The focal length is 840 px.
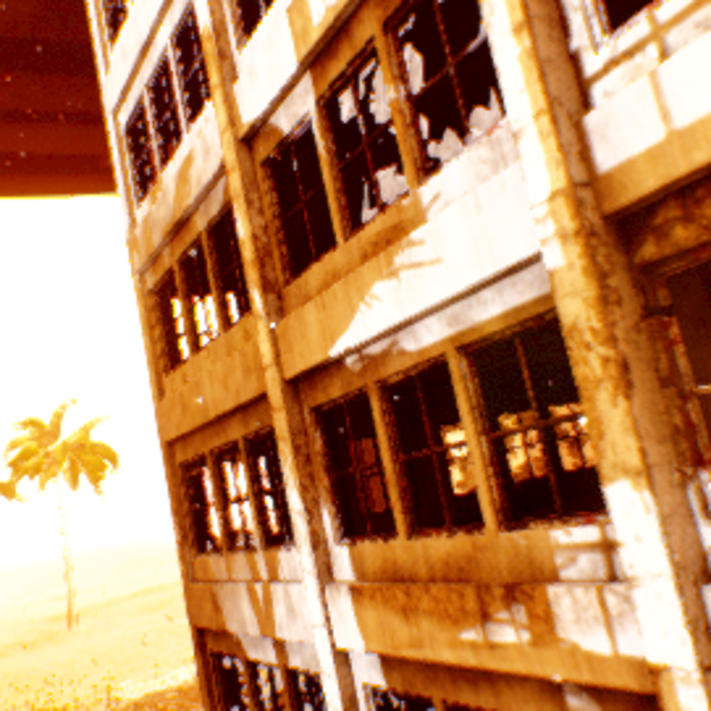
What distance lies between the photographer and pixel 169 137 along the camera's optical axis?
1537cm

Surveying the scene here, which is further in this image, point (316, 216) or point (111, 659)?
point (111, 659)

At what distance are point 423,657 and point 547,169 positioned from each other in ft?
15.0

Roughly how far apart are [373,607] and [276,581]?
267 centimetres

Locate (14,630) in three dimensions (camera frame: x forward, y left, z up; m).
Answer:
(45.02, 18.69, -14.98)

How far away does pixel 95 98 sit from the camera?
23.2m

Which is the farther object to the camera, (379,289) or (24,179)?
(24,179)

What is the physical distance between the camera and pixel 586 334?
5441mm

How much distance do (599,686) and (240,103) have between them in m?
7.41

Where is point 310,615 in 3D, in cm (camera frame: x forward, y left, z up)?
(957, 53, -294)

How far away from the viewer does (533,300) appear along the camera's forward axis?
6.25 meters

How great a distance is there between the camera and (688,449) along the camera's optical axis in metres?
5.26

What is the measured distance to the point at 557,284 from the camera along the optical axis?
561 cm

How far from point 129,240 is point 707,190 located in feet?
37.4

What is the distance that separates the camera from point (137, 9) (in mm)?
13010

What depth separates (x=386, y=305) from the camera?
7712 mm

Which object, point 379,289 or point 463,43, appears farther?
point 463,43

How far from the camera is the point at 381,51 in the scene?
760 centimetres

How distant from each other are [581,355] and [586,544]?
1455mm

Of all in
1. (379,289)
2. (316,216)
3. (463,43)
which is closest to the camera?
(379,289)

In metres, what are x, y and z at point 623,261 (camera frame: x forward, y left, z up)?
(5.49, -1.70, 0.61)

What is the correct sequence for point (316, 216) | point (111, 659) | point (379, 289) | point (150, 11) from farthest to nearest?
point (111, 659)
point (316, 216)
point (150, 11)
point (379, 289)

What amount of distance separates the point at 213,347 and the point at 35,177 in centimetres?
1858
